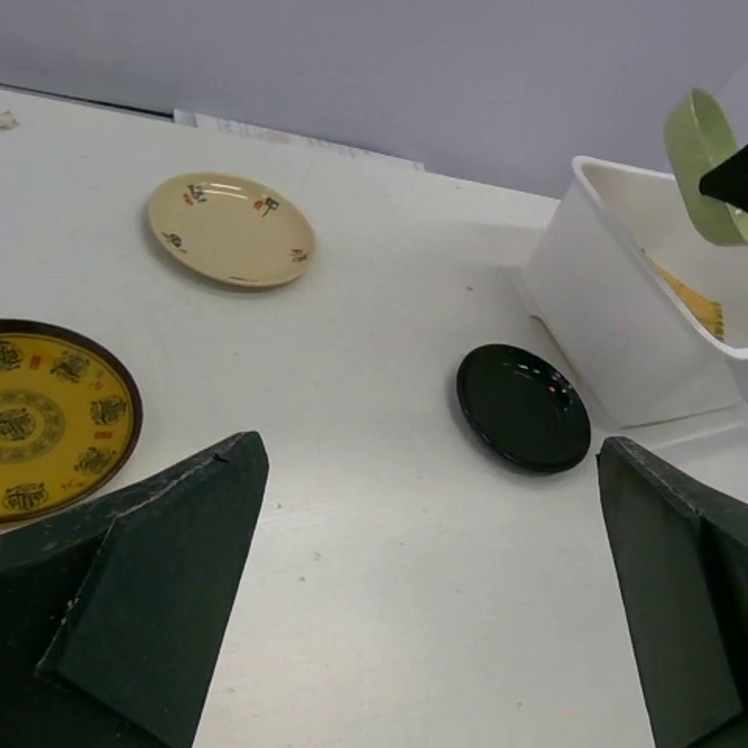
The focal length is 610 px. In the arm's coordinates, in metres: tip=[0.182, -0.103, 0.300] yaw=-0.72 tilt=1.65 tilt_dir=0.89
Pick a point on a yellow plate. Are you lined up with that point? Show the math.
Yellow plate: at (35, 418)
Going straight down, the gripper lands at: (204, 733)
Offset right in the picture ≈ -0.155 m
Offset up in the picture ≈ 0.160 m
Picture right, in the arm's axes = (cos(yaw), sin(yaw)) = (cos(-0.72), sin(-0.72)) = (0.752, -0.659)
Picture up, in the arm's axes = (-sin(yaw), cos(yaw)) = (0.659, 0.752)
Move = offset right × picture right + offset up × picture up = -0.155 × (0.752, -0.659) + 0.160 × (0.659, 0.752) = (-0.011, 0.222) m
Target = tip + move = (0.182, -0.103) + (-0.011, 0.222) = (0.171, 0.119) m
Distance to move = √((-0.011)² + 0.222²) = 0.222 m
Lined up (within 0.02 m)? 0.222 ≥ 0.02, so no
